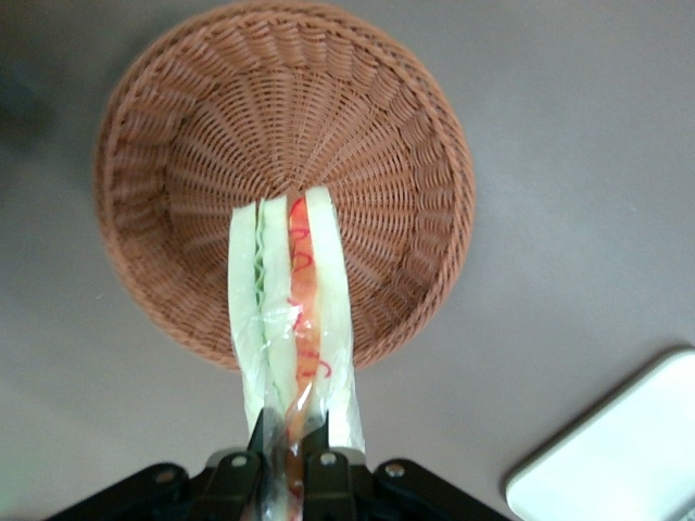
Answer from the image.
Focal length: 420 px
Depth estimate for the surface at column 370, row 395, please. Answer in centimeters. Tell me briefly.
The surface at column 370, row 395 sits 43.7 cm from the camera.
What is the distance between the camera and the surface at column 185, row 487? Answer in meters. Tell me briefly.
Looking through the camera, the surface at column 185, row 487 is about 0.107 m away.
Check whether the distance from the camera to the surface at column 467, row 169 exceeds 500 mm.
no
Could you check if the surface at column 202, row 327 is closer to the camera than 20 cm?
no
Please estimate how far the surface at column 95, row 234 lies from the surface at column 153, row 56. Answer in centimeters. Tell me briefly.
The surface at column 95, row 234 and the surface at column 153, row 56 are 17.9 cm apart.
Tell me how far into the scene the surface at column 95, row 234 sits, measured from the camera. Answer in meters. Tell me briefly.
Along the camera's viewing axis, the surface at column 95, row 234 is 0.383 m out.
